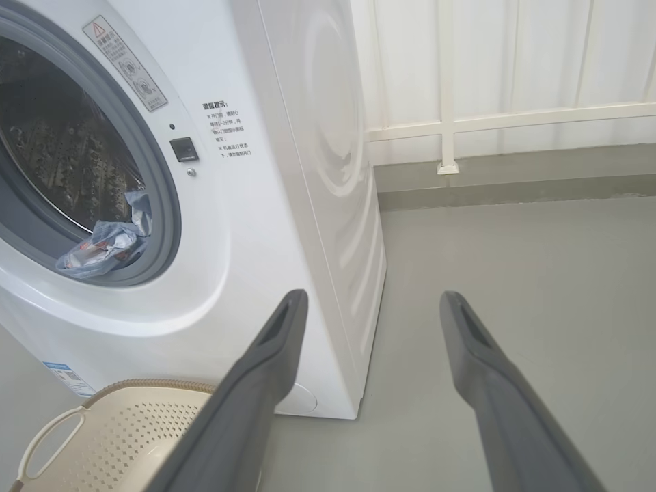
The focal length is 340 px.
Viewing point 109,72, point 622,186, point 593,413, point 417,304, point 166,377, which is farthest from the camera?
point 622,186

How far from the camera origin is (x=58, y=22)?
0.318 m

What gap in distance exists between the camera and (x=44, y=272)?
52.6 centimetres

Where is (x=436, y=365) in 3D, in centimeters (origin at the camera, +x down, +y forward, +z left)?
(22.9, 61.2, -20.7)

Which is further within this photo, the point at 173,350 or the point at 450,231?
the point at 450,231

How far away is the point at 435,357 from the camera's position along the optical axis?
0.630 m

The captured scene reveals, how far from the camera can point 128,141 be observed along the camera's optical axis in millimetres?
361

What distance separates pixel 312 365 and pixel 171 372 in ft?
0.843

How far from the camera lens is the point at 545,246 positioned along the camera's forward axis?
0.841 meters

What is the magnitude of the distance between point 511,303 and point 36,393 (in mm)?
1102

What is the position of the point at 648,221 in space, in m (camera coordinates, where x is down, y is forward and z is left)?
(-0.073, 0.828, -0.879)

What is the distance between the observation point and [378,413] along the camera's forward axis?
0.558 metres

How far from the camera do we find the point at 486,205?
3.601 feet

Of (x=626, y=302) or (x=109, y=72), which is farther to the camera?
(x=626, y=302)

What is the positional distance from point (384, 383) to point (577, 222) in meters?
0.753

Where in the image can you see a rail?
(576,109)

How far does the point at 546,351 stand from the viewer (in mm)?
574

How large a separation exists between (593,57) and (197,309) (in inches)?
50.37
